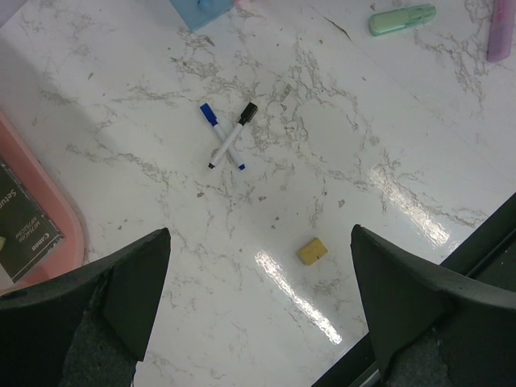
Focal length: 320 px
Input: How much left-right adjustment before the fingers are lined up with the white marker located at 247,113?
Output: 1.8 centimeters to the left
Input: If the end effector travels 14 centimeters straight along where it's pointed, does it stop short of the white marker located at 247,113? Reply YES or NO.
Output: YES
Input: How far ahead of the fingertips, along the approach axis, is the tiny tan block located at 316,250?
Output: 12.1 centimeters
Input: Which way, and how far, should the hand shift sideways to be centered on the tiny tan block located at 316,250?
Output: 7.0 centimeters to the right
